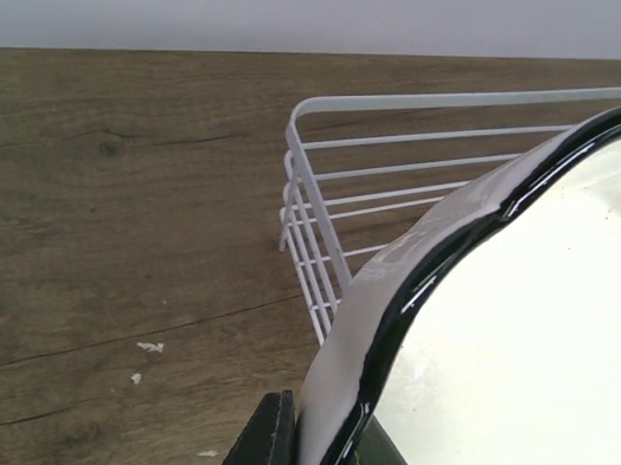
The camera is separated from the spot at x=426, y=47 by 47.4 cm.
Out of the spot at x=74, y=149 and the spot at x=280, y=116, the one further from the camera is the spot at x=280, y=116.
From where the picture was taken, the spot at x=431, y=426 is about 10.8 cm away.
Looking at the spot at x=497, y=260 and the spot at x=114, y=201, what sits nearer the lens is the spot at x=497, y=260.
